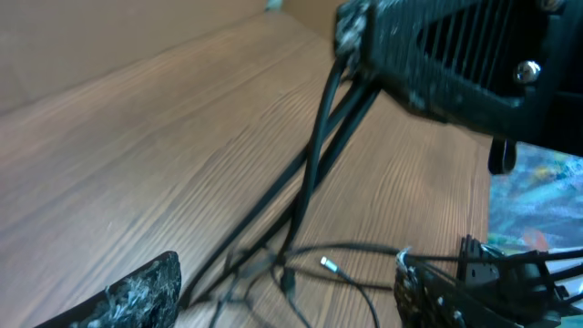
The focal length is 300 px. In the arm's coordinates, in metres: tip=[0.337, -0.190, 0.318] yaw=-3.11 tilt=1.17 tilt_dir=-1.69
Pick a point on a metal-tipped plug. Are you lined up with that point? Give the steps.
Metal-tipped plug: at (329, 264)
Spot straight below the gripper: below the picture
Gap right in the picture ~ 0.178 m
Gap up in the picture ~ 0.142 m
Picture right, in the arm's axes = (cos(yaw), sin(yaw)) = (cos(-3.11), sin(-3.11)) = (-1.000, -0.032)
Picture up, in the arm's axes = (-sin(yaw), cos(yaw)) = (0.032, -1.000)
Move = gap right * picture right + gap up * picture up = 0.178 * (-1.000, -0.032) + 0.142 * (0.032, -1.000) = (-0.173, -0.148) m
New position = tip + move = (0.337, -0.190) + (-0.173, -0.148) = (0.164, -0.338) m
Length of the move = sqrt((-0.173)**2 + (-0.148)**2) = 0.228 m
Lined up (within 0.02 m)? 0.228 >= 0.02, so no
